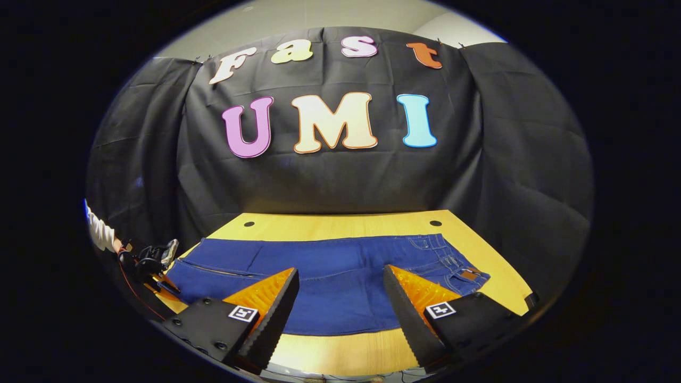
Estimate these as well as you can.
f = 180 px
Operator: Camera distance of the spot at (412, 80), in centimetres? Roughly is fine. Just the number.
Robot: 59
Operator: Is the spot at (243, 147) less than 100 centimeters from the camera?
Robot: Yes.
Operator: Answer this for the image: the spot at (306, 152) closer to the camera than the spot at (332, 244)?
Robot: No.
